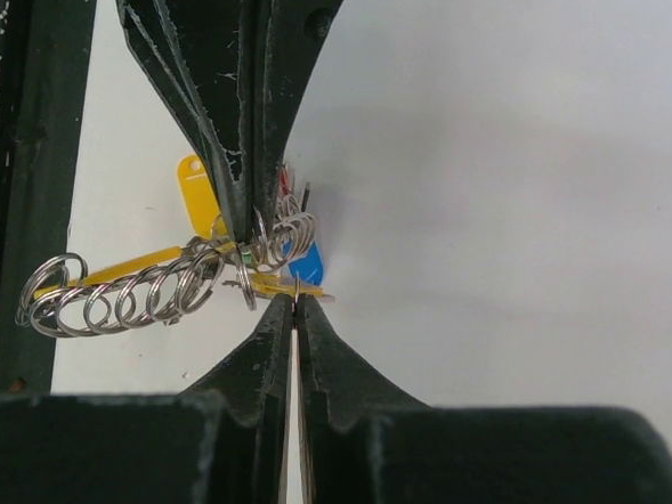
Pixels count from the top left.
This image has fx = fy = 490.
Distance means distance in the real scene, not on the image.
Input: Work out how far the spot at pixel (231, 360) is from the spot at pixel (31, 89).
Output: 24 cm
Input: Work out how far the spot at pixel (24, 159) is from the spot at pixel (357, 251).
Output: 19 cm
Input: Work out how far the spot at pixel (7, 255) is from the spot at pixel (618, 388).
Output: 42 cm
Input: Say which is more distant from the camera: the spot at pixel (575, 67) or the spot at pixel (7, 255).
Output: the spot at pixel (575, 67)
Input: how much behind the spot at pixel (231, 360) is the spot at pixel (31, 89)
Output: 16 cm
Input: Estimate the camera's range to the spot at pixel (618, 388).
Output: 38 cm
Input: From where this photo was taken, how far away is the spot at pixel (24, 159)?
Output: 25 cm
Input: From the camera, how far is the spot at pixel (357, 251)?
Output: 31 cm
